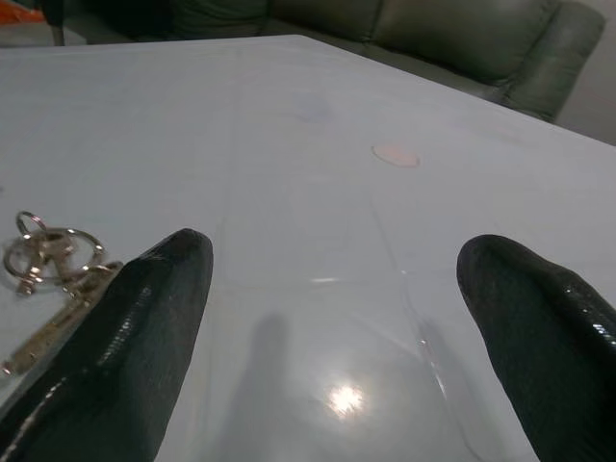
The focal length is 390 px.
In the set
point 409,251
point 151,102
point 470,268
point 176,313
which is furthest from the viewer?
point 151,102

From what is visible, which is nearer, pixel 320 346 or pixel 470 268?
pixel 470 268

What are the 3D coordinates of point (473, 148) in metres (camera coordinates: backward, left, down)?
(-0.434, -0.188, -0.091)

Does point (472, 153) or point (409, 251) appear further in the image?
point (472, 153)

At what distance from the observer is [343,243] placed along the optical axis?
0.240 metres

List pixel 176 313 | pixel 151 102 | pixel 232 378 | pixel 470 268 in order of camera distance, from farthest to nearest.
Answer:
pixel 151 102, pixel 232 378, pixel 470 268, pixel 176 313

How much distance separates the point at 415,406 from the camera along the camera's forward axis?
160 mm

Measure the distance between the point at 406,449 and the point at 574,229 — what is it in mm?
267

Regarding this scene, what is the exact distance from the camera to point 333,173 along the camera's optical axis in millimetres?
313

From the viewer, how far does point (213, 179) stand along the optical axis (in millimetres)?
269

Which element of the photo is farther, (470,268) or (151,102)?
(151,102)

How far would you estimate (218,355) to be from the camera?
0.160 meters

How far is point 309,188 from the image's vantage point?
28.6cm

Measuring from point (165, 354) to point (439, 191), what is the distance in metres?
0.296

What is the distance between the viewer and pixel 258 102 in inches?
16.38

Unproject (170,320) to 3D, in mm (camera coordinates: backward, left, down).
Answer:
(-71, 25, 17)

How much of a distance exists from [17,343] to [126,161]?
151 mm

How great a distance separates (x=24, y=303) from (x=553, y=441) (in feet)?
0.608

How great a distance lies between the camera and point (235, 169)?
28.6 cm

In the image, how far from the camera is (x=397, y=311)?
0.201m

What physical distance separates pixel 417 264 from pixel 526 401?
0.542 ft

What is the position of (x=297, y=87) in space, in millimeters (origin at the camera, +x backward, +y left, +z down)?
(-492, 12, -182)

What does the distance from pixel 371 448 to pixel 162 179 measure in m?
0.201
